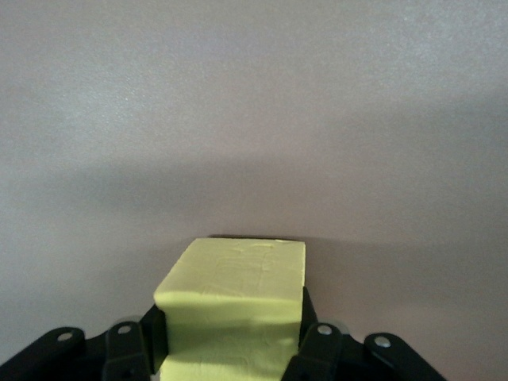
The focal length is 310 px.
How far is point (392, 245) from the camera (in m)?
0.167
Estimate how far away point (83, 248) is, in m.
0.199
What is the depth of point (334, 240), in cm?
17.2
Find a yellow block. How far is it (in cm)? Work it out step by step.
Location: (230, 295)
Opposite edges: (162, 309), (301, 309)
Size in pixels = 301 - 162 = 139 px
Real size ≈ 5.8 cm
Depth = focal length · real size / size in pixels = 310 · 5.8 / 139 = 12.9 cm
